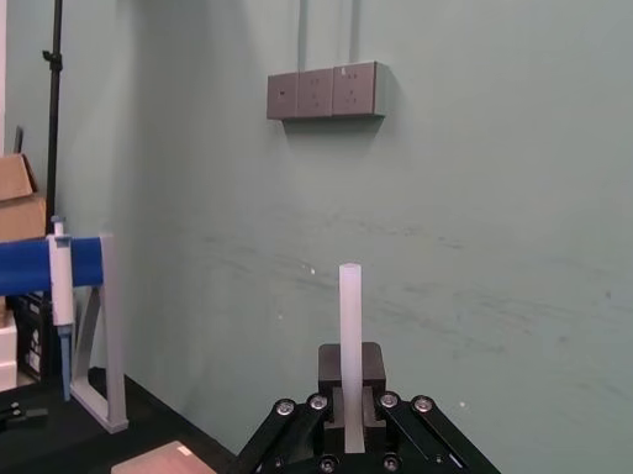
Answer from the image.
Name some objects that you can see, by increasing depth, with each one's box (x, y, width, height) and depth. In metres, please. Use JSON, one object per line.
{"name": "white stand", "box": [72, 236, 56, 197], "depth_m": 0.696}
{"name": "wall power socket", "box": [267, 62, 124, 59], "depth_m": 0.809}

